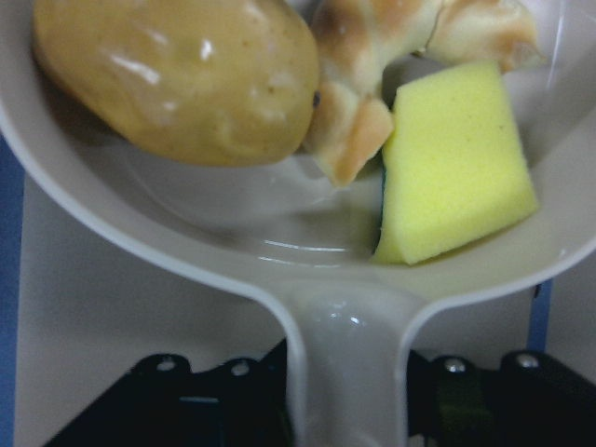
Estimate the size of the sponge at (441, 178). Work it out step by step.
Actual size ≈ 6.5 cm
Endpoints: (414, 80), (460, 246)
Apparent size = √((460 - 414)² + (246 - 80)²) = 172 px
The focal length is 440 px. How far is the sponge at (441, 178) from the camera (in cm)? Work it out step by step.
Distance from the camera = focal length × actual size / apparent size = 440 × 6.5 / 172 = 16.6 cm
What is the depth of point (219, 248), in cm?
17.9
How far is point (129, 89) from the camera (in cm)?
12.7
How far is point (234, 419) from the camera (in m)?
0.093
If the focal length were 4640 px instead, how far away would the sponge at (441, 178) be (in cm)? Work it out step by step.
Distance from the camera = focal length × actual size / apparent size = 4640 × 6.5 / 172 = 175.3 cm
